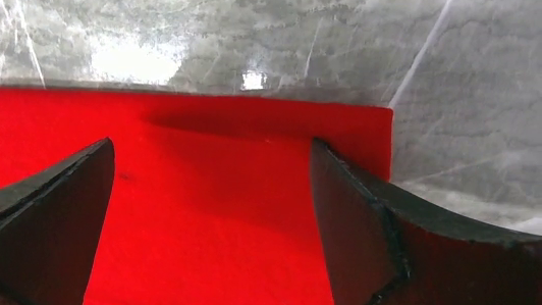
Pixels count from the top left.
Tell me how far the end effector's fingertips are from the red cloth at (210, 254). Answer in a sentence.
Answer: That's about 69 millimeters.
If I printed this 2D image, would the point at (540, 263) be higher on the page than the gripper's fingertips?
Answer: No.
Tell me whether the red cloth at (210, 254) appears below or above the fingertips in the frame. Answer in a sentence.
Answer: The red cloth at (210, 254) appears below the fingertips in the frame.
